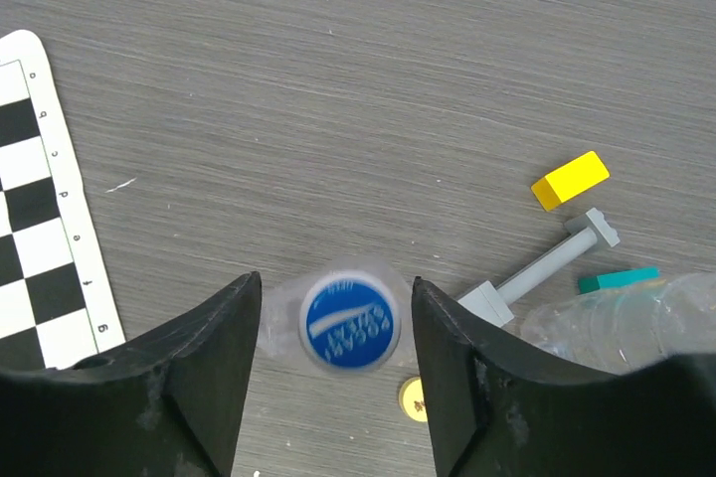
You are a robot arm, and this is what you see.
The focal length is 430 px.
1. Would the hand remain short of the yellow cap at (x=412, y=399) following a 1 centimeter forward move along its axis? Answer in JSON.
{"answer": true}
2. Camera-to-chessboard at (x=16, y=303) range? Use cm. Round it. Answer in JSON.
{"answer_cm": 31}
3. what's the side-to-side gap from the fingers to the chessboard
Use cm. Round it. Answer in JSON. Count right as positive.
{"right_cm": -24}
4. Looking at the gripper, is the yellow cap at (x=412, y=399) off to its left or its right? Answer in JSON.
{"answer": "right"}
